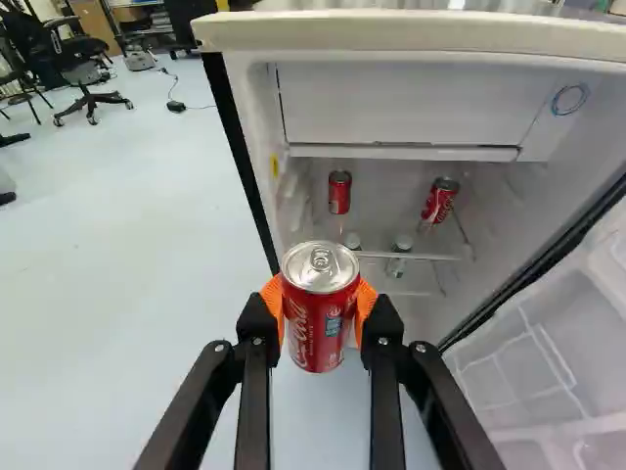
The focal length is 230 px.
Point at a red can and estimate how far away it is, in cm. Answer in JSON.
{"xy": [444, 190], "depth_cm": 51.8}
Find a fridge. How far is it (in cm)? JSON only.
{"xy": [499, 97], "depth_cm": 26.4}
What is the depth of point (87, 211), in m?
1.23
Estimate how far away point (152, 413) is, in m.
0.66
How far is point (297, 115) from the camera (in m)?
0.29
